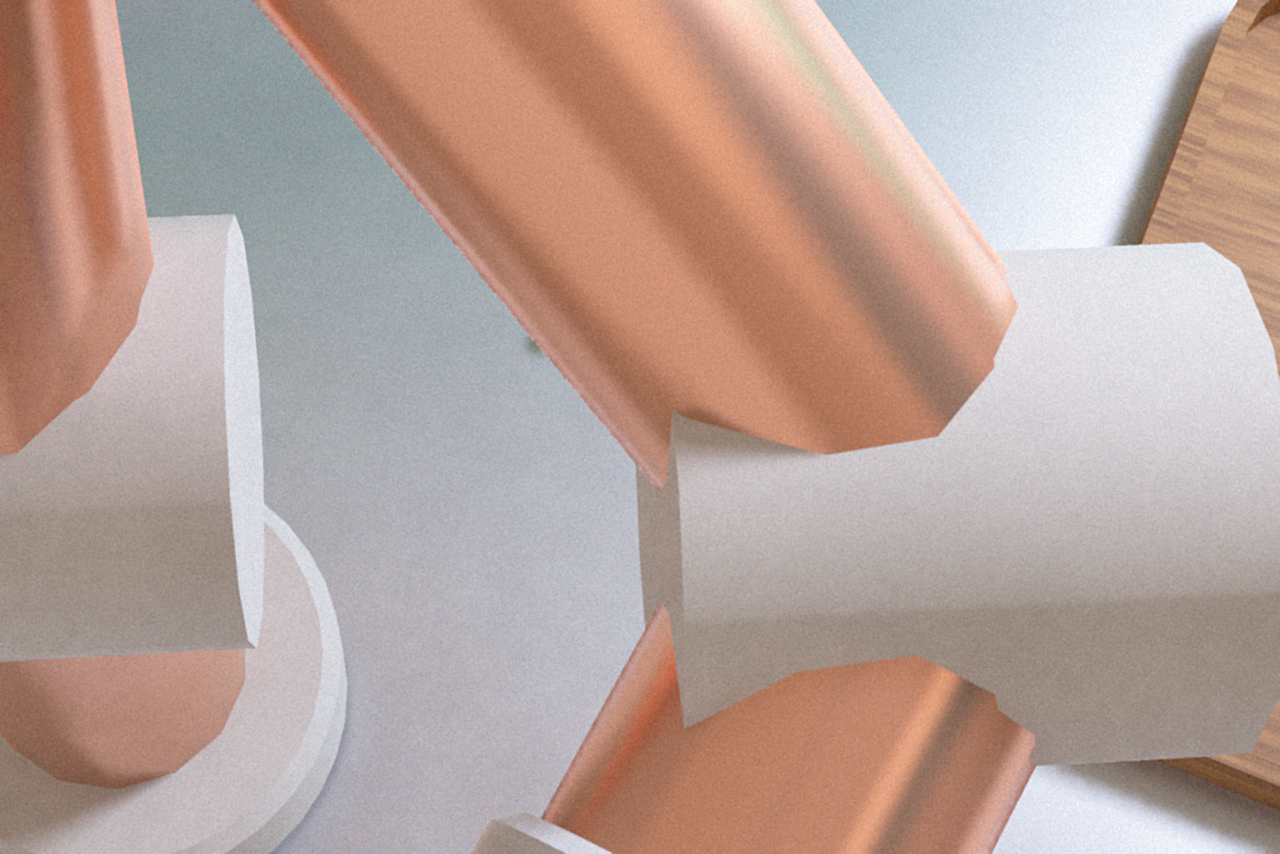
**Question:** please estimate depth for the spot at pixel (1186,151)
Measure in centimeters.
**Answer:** 66.9

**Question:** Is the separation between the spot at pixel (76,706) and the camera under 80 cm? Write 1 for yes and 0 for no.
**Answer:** 1

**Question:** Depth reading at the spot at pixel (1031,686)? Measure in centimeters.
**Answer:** 35.1

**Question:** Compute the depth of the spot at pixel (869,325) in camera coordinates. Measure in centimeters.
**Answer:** 33.8

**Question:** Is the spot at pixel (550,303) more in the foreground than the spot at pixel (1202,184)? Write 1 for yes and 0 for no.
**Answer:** 1

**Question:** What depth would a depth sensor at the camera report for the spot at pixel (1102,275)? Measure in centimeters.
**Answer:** 36.4

